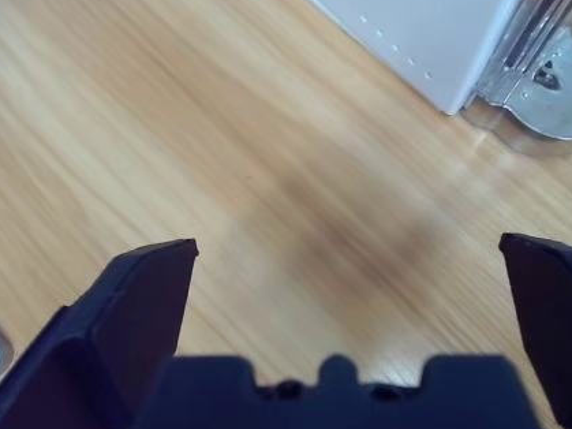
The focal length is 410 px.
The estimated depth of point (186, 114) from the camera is 258 millimetres.
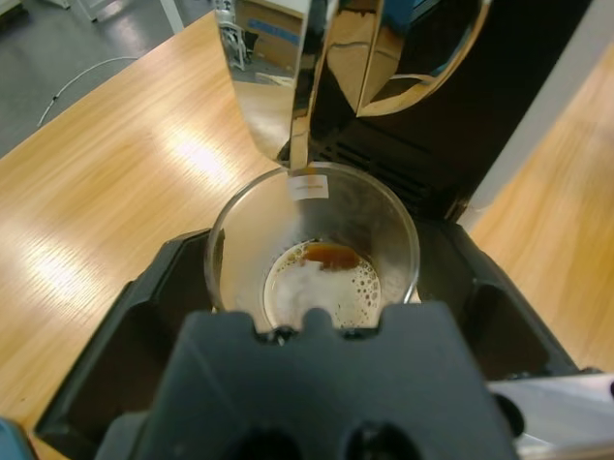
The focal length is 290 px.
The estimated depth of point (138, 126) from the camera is 307 millimetres.
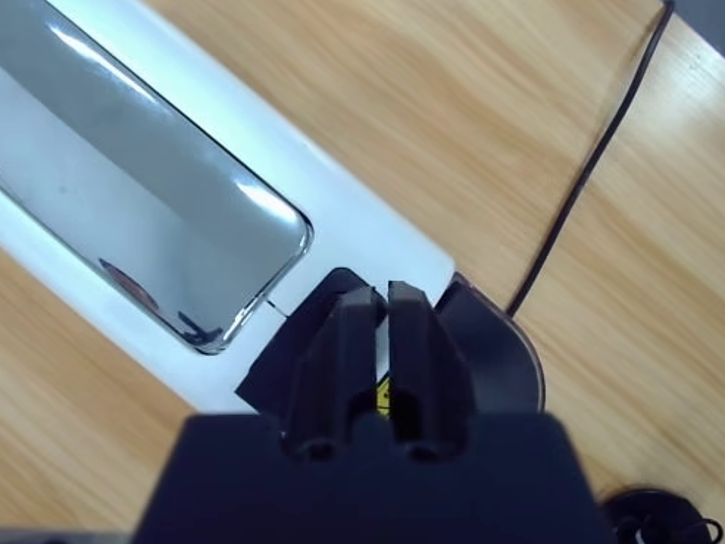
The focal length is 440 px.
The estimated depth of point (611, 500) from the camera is 323 millimetres.
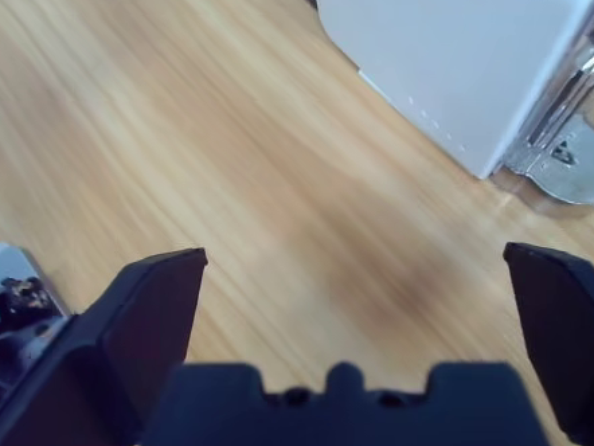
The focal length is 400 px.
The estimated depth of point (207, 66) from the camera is 336 millimetres.
